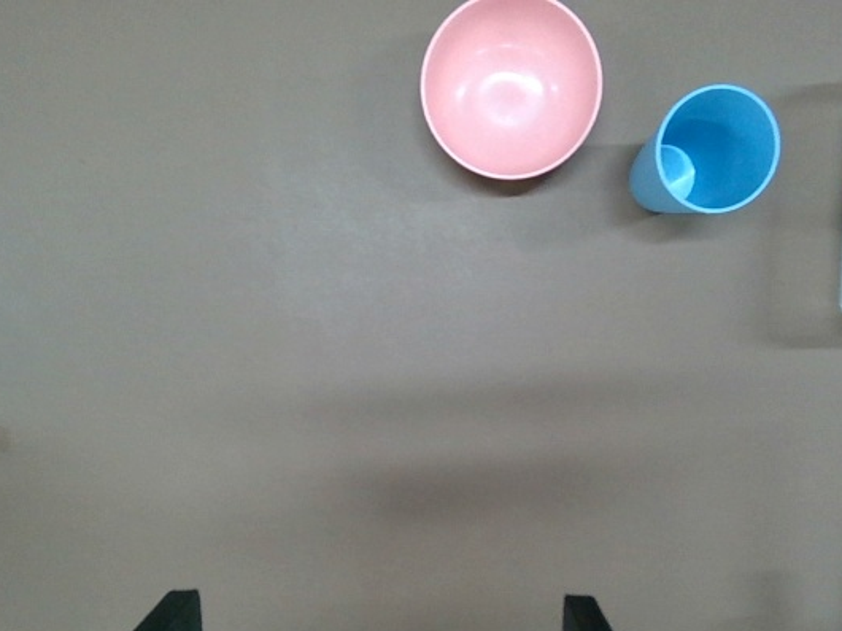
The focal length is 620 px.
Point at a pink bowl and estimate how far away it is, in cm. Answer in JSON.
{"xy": [510, 72], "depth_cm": 49.1}
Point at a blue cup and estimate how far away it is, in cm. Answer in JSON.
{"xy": [712, 154], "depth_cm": 47.3}
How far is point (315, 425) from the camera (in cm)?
54.9
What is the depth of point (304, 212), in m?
0.52
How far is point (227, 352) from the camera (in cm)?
54.0
